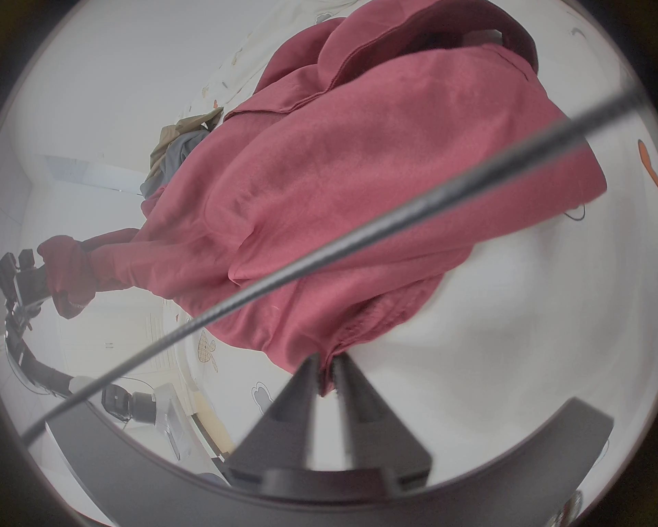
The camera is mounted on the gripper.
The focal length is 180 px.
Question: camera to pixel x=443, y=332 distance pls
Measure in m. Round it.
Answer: It's roughly 0.07 meters from the lens.

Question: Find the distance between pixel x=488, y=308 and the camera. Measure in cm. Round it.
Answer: It's 6 centimeters away.

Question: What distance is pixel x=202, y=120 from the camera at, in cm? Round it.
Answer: Its depth is about 40 centimeters.

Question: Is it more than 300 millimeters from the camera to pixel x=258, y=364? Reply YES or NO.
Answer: NO

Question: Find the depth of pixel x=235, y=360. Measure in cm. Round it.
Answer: 19 centimeters from the camera.

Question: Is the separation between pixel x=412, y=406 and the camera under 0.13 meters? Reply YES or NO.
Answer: YES

